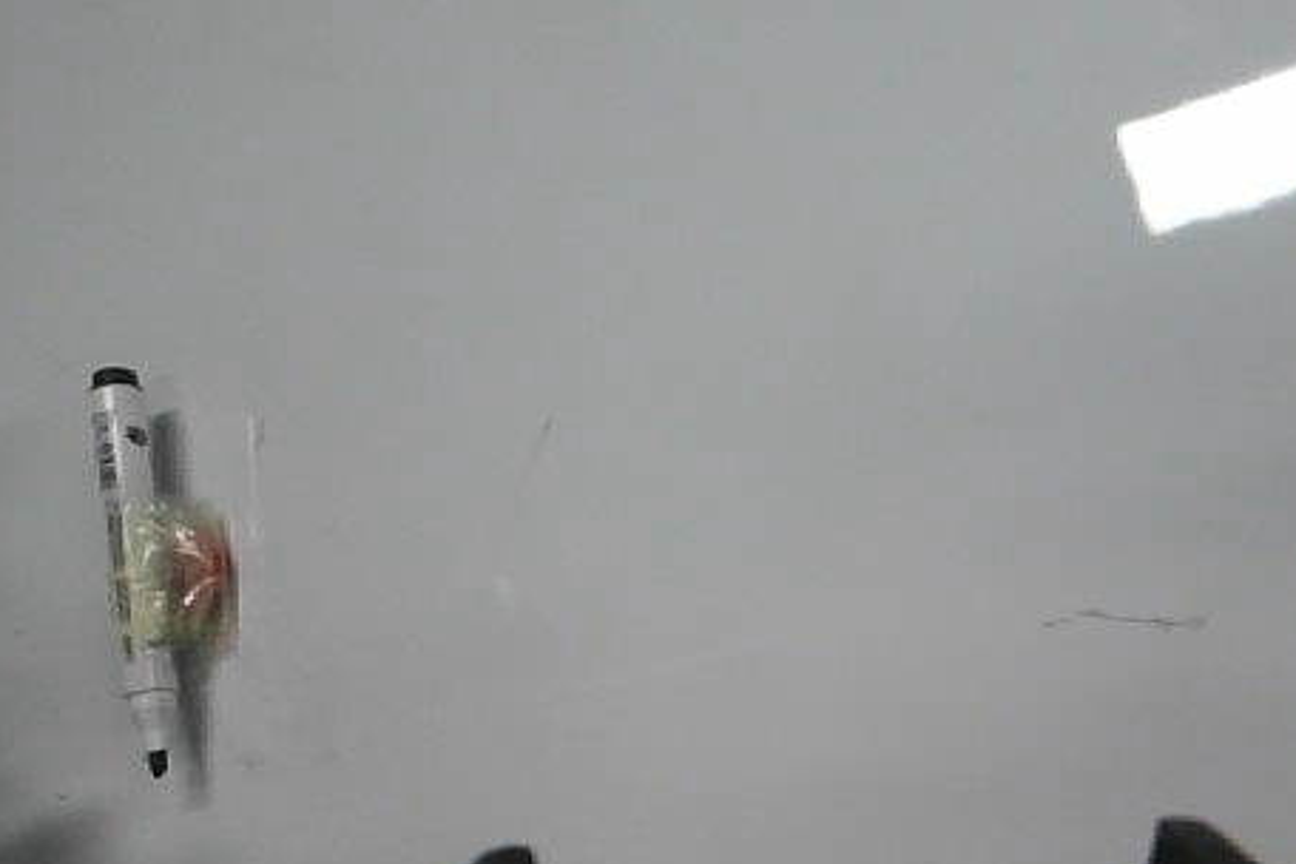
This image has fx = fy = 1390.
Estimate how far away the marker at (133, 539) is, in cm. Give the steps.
Physical size ≈ 13.1 cm
Endpoints: (113, 366), (161, 776)
Size in pixels = sqrt((161 - 113)^2 + (776 - 366)^2) = 413 px
Depth = focal length * physical size / size in pixels = 1390 * 13.1 / 413 = 44.1 cm
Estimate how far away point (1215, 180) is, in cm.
32.0
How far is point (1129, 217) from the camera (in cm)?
32.7
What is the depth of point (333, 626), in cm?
41.9
